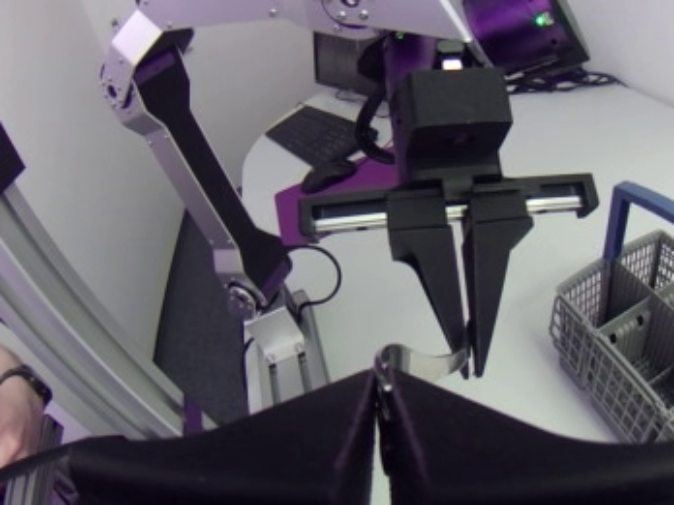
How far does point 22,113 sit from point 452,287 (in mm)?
1970

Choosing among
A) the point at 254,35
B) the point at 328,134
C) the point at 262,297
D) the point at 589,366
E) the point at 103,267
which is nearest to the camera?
the point at 589,366

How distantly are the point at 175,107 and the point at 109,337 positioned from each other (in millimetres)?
274

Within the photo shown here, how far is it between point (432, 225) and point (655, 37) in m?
0.952

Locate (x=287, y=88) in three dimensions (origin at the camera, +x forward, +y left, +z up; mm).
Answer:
(2735, 340, 1073)

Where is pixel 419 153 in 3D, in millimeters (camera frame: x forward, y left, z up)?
(199, -38, 46)

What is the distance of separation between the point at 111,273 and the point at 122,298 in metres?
0.128

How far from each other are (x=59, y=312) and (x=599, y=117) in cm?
99.9

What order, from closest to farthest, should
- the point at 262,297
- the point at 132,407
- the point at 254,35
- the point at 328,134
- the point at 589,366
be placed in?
the point at 132,407
the point at 589,366
the point at 262,297
the point at 328,134
the point at 254,35

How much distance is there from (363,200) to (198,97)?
279.1 centimetres

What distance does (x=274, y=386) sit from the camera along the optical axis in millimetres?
509

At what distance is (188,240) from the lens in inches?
108.53

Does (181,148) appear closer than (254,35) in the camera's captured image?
Yes

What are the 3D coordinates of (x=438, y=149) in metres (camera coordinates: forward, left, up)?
(0.195, -0.046, 0.047)

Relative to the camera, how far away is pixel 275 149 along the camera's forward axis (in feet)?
4.031

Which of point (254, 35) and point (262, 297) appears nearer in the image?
point (262, 297)

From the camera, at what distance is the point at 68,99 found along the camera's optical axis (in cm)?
185.1

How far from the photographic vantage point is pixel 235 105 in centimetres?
274.0

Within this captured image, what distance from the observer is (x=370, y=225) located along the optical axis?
0.757 ft

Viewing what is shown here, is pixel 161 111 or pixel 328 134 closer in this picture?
pixel 161 111

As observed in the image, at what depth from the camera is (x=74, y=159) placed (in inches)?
70.92

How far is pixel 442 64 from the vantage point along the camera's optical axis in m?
0.180

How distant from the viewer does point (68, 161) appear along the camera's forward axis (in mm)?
1744
